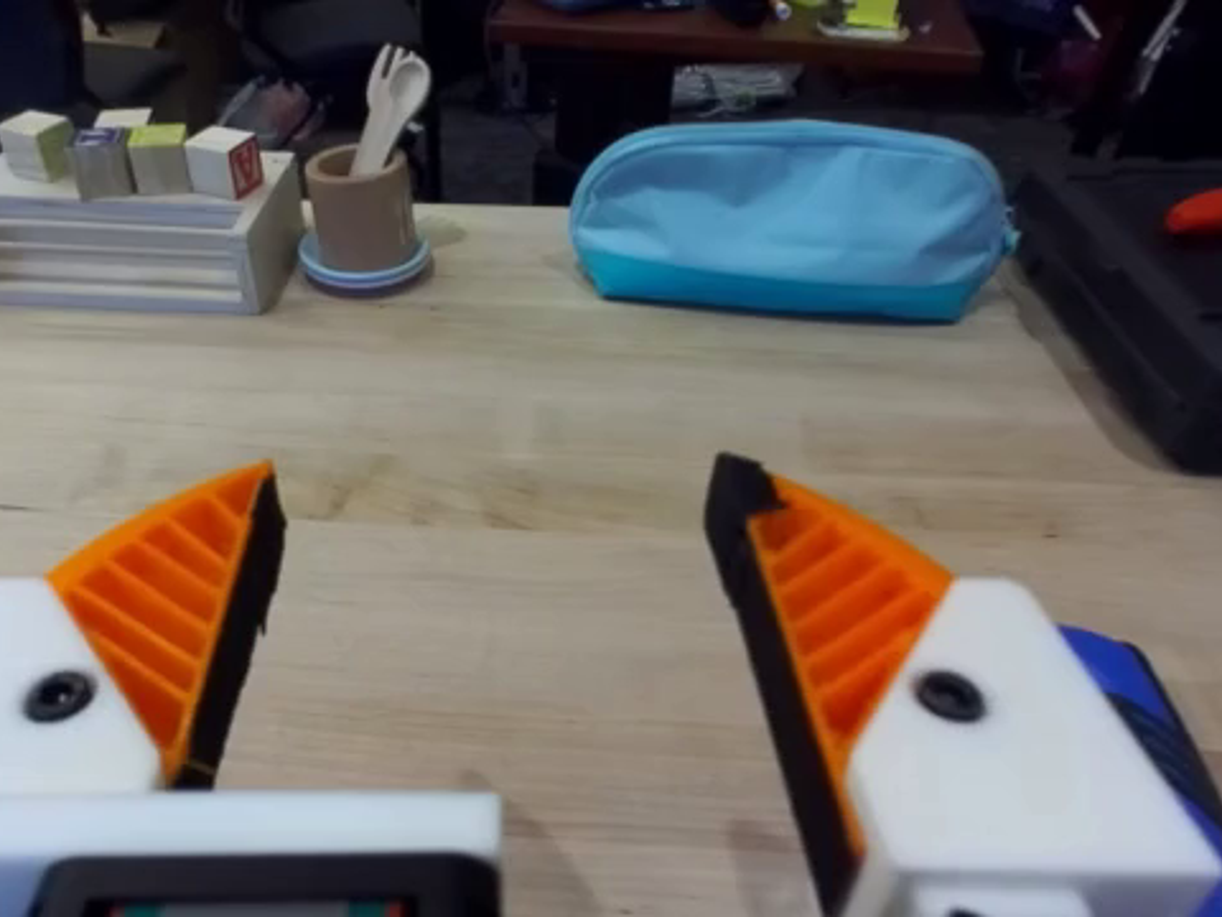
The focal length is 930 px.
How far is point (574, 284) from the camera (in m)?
0.559
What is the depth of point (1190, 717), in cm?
32.8
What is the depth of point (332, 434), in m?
0.450
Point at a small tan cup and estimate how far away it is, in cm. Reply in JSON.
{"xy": [360, 205], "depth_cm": 52.1}
